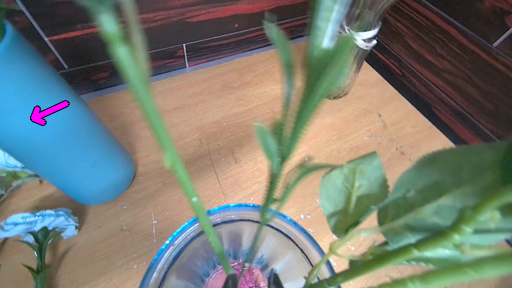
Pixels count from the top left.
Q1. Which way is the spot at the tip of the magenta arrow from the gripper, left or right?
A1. left

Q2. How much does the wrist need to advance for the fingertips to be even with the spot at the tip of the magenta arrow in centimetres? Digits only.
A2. 12

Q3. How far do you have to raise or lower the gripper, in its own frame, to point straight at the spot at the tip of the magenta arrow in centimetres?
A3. 5 up

